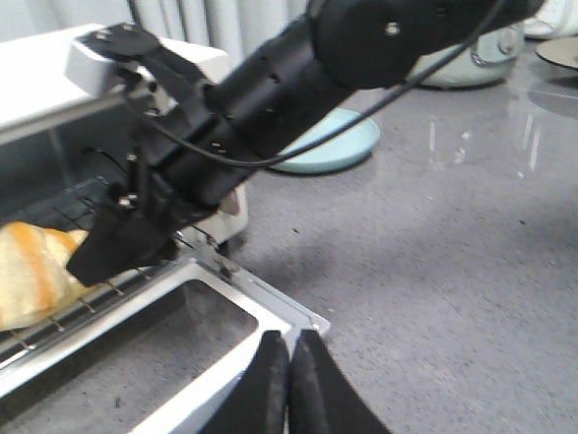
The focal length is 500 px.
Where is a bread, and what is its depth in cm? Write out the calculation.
Location: (19, 282)
Opposite edges: (22, 222), (27, 325)
Size in pixels = sqrt((27 - 22)**2 + (325 - 222)**2) = 103 px
Actual size ~ 7.1 cm
Depth = focal length * actual size / size in pixels = 500 * 7.1 / 103 = 34.5 cm
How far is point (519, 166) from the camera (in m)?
0.638
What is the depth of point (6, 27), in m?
0.543
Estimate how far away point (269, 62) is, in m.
0.265
